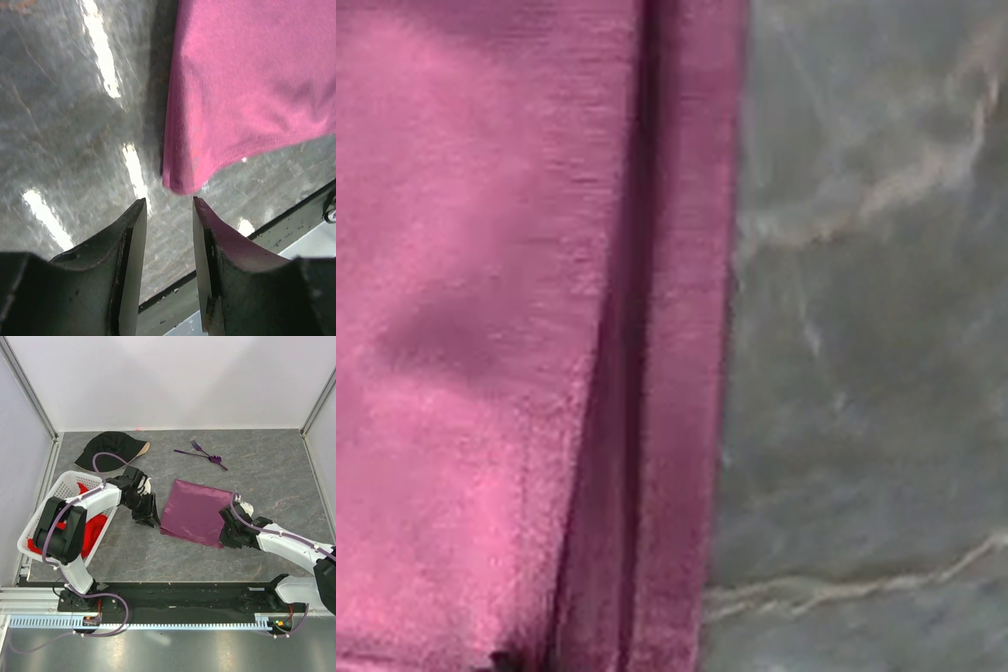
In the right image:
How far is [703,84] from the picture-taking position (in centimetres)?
13.2

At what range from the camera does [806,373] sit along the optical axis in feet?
0.462

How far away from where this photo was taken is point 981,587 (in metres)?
0.145

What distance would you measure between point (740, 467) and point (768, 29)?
4.5cm

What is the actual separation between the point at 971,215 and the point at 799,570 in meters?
0.042

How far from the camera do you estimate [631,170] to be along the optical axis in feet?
0.441

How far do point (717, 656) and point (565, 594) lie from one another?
0.80 inches

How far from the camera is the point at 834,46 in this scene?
0.130 metres

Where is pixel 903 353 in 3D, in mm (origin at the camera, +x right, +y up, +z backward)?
(23, -2, -138)

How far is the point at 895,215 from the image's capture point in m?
0.134

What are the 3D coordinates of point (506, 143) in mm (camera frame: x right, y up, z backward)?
(-16, 18, -134)

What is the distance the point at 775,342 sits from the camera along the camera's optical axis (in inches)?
5.53

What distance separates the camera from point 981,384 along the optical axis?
138mm

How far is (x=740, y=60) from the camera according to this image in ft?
0.431

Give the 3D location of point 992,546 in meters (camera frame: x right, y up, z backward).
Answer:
(0.034, -0.022, -0.143)

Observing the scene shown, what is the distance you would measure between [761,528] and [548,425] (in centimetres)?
2.6

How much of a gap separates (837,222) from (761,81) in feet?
0.050

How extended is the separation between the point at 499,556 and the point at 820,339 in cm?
4.2
